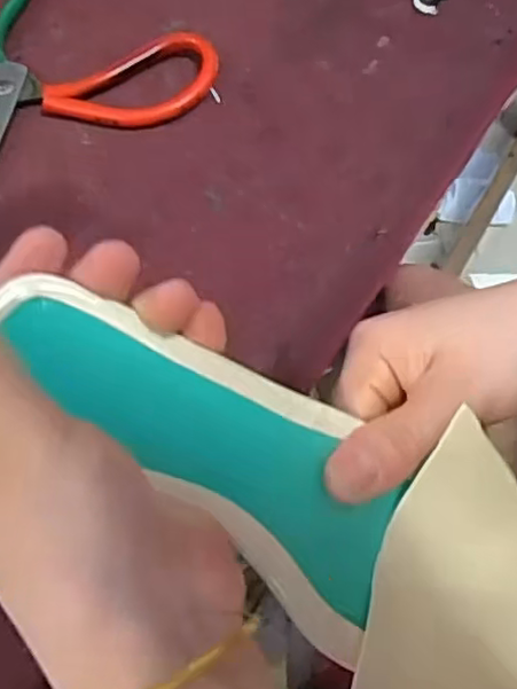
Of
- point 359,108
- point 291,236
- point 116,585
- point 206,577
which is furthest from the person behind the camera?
point 359,108

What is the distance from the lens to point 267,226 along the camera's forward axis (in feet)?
1.293

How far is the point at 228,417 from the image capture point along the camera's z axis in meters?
0.248

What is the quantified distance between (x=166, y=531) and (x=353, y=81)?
324 millimetres

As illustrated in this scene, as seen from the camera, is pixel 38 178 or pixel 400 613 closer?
pixel 400 613

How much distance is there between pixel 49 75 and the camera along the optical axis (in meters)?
0.444

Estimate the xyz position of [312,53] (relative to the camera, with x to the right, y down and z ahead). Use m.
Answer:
(0.033, -0.180, 0.448)

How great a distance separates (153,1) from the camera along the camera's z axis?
46.1cm

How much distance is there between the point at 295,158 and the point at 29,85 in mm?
160

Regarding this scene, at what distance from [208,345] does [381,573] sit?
100mm

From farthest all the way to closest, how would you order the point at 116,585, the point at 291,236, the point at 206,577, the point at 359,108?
the point at 359,108 → the point at 291,236 → the point at 206,577 → the point at 116,585

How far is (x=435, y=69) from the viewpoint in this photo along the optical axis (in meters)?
0.445

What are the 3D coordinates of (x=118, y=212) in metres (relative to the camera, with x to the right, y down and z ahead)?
(-0.075, -0.071, 0.397)

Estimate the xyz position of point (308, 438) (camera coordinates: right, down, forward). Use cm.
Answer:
(1.8, 3.3, 26.2)

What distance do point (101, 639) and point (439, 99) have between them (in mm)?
362

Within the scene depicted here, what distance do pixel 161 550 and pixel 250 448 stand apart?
6.0cm

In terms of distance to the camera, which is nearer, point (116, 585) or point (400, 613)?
point (116, 585)

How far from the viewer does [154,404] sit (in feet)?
0.778

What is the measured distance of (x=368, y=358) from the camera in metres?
0.280

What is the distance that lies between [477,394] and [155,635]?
0.448 feet

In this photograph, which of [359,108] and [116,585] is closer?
[116,585]

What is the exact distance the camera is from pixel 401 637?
258mm

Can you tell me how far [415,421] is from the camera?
0.853 ft
